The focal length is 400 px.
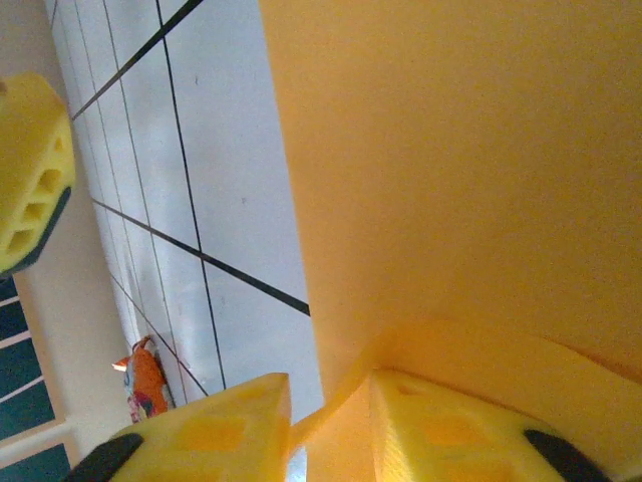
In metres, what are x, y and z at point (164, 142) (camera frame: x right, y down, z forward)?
(-0.080, -0.053, 0.202)

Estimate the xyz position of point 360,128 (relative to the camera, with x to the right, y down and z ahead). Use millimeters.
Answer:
(9, -25, 85)

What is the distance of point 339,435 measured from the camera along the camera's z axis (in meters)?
0.112

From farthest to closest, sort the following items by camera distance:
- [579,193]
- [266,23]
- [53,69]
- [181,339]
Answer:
[53,69]
[181,339]
[266,23]
[579,193]

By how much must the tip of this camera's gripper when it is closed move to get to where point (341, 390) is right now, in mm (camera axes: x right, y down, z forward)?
(4, 5, 14)

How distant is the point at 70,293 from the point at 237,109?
56.7 cm

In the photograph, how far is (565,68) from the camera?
0.052 meters

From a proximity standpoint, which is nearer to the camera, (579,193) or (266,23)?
(579,193)

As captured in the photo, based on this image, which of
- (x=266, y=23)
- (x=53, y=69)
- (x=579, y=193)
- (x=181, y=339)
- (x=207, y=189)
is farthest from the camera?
(x=53, y=69)

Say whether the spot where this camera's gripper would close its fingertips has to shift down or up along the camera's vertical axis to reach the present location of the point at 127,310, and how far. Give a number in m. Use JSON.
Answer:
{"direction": "down", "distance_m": 0.045}

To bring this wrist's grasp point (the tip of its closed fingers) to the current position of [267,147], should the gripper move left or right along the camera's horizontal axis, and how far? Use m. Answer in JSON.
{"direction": "left", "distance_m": 0.018}

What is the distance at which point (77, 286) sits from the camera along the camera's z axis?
57.4cm

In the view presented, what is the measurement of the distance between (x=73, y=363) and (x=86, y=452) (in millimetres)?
158

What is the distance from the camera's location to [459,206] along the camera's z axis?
70 mm

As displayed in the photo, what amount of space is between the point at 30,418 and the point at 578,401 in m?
0.726

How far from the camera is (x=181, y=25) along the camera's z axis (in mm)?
151

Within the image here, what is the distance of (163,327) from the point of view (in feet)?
1.043

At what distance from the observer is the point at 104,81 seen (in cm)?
28.9

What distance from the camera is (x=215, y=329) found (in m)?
0.206

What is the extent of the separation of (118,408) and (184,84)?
2.114ft

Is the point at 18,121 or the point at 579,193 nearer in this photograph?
the point at 579,193

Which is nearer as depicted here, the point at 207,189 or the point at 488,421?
the point at 488,421

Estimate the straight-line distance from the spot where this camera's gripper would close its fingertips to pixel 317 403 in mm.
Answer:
42

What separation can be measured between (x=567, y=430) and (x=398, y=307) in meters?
0.037

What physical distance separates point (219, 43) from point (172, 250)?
0.141 meters

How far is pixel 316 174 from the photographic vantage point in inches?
4.01

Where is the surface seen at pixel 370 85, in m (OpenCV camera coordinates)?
(0.010, -0.032, 0.080)
